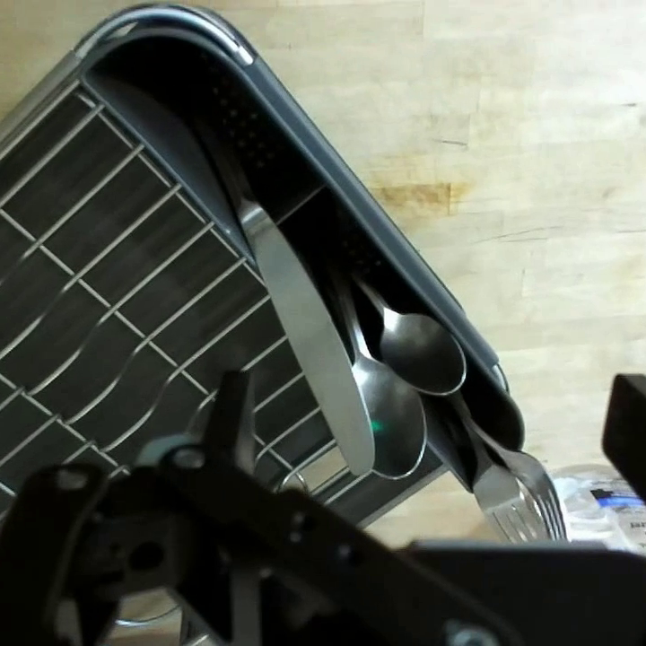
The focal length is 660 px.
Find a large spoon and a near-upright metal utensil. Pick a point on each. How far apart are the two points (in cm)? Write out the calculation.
Large spoon: pixel (395, 409), depth: about 30.8 cm
Near-upright metal utensil: pixel (419, 348), depth: about 32.2 cm
Gap in the image plane: about 3.1 cm
Depth gap = 32.2 - 30.8 = 1.4 cm
Total distance = sqrt(gap in the image plane^2 + depth gap^2) = sqrt(3.1^2 + 1.4^2) = 3.4 cm
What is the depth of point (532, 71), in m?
0.433
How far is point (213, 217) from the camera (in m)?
0.303
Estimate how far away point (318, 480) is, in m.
0.507
